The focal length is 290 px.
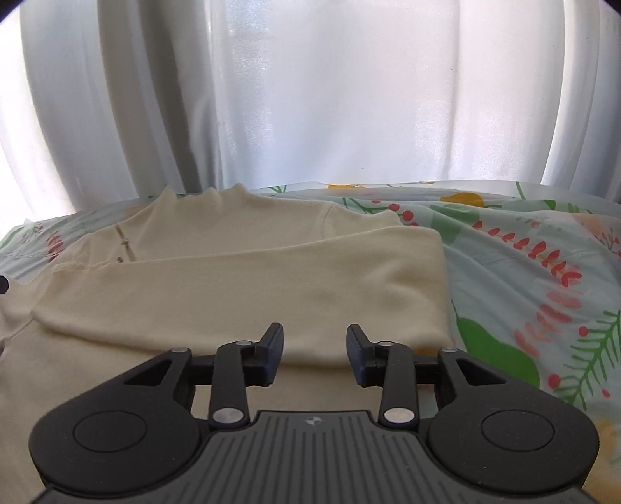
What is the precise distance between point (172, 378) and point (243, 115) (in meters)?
0.365

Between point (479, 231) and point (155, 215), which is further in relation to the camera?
point (155, 215)

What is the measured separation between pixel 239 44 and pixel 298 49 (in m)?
0.075

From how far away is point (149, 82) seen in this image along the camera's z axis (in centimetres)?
30.7

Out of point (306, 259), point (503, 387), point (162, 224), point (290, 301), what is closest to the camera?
point (503, 387)

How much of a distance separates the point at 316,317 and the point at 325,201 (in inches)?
6.05

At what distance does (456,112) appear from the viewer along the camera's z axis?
0.330 metres

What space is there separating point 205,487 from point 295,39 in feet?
1.296

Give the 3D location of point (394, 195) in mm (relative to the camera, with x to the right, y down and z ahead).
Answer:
(104, -70, 346)

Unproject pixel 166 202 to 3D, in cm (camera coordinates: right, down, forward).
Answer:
(-18.1, -6.3, 33.1)

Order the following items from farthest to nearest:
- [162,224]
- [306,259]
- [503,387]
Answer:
[162,224] > [306,259] > [503,387]

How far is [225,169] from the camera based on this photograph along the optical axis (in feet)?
1.333

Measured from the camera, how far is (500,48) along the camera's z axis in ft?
0.810

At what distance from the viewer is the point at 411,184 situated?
15.66 inches

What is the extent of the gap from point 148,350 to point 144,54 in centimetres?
37.0

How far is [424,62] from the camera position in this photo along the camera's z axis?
0.293m

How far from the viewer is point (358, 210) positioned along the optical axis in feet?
1.018

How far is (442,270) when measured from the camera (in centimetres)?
20.0

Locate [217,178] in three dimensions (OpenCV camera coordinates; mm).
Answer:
(-140, -111, 414)

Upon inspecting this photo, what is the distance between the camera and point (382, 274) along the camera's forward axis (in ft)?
0.670

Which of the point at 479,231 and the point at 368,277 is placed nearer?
the point at 368,277

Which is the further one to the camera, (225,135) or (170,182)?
(170,182)

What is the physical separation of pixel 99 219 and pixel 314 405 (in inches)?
16.18
